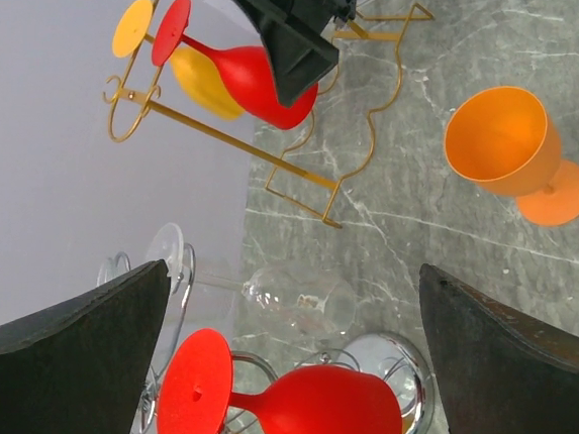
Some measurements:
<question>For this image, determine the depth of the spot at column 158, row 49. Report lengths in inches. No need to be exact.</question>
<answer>18 inches.</answer>
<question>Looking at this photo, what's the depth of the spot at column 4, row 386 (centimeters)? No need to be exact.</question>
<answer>7 centimeters.</answer>
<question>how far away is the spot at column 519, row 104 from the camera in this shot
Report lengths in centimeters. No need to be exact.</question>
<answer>36 centimeters.</answer>
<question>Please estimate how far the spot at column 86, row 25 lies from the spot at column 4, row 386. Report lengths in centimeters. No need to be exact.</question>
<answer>75 centimeters.</answer>
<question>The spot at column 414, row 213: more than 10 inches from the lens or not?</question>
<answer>Yes.</answer>
